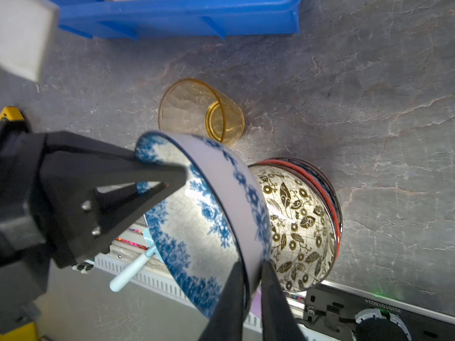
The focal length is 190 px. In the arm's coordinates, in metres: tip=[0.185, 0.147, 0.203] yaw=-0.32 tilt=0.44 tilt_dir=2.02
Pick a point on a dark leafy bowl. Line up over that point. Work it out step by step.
Dark leafy bowl: pixel (299, 220)
Where the gripper would land: (282, 199)
Error right in the picture ~ 0.016 m
Error up in the picture ~ -0.019 m
Picture right, in the arm's axes = (cos(yaw), sin(yaw)) = (cos(-0.32), sin(-0.32)) = (0.949, -0.315)
Picture up, in the arm's axes = (-sin(yaw), cos(yaw)) = (0.315, 0.949)
Move = error right * picture right + error up * picture up = 0.016 * (0.949, -0.315) + (-0.019) * (0.315, 0.949) = (0.009, -0.023) m
Target = tip + move = (0.185, 0.147) + (0.009, -0.023) = (0.194, 0.124) m
Distance to move = sqrt(0.009**2 + (-0.023)**2) = 0.025 m
Lined up to begin with (within 0.02 m)? 0.025 >= 0.02, so no
